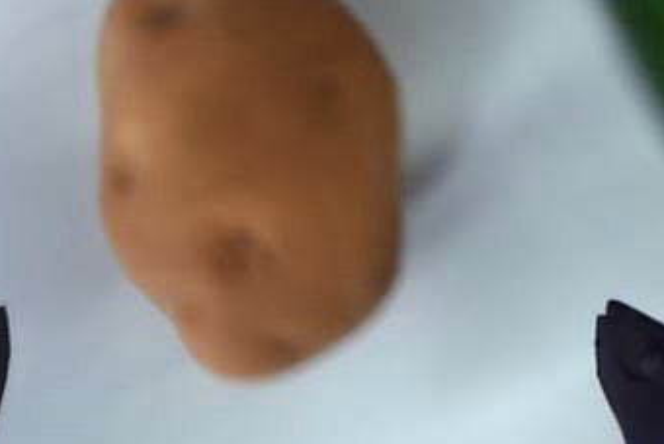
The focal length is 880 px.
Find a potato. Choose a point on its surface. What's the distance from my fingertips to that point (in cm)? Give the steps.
Where the fingertips would meet: pixel (305, 335), depth: about 13.3 cm
Potato: pixel (249, 110), depth: about 15.6 cm
Ahead = object depth - fingertip depth = 15.6 - 13.3 = 2.3 cm
Right of the fingertips: about -1.0 cm
Down from the fingertips: about -3.5 cm
Total distance = sqrt(ahead^2 + right^2 + down^2) = sqrt(2.3^2 + (-1.0)^2 + (-3.5)^2) = 4.3 cm
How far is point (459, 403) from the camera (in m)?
0.234
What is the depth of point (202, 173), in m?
0.156
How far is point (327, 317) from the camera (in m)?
0.165
